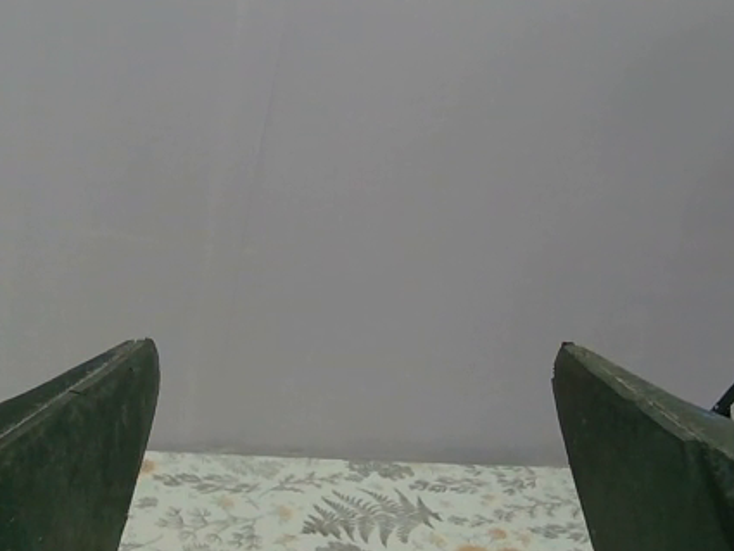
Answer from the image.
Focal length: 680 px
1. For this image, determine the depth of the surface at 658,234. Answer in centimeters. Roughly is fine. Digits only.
85
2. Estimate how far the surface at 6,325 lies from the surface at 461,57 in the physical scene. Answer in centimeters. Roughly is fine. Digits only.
55
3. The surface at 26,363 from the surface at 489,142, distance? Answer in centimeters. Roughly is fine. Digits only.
55
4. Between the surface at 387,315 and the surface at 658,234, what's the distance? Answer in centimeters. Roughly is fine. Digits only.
36
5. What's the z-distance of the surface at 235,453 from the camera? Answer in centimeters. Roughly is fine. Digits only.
77
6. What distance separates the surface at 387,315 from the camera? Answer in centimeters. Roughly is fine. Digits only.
78
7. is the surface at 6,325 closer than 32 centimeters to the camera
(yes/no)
no
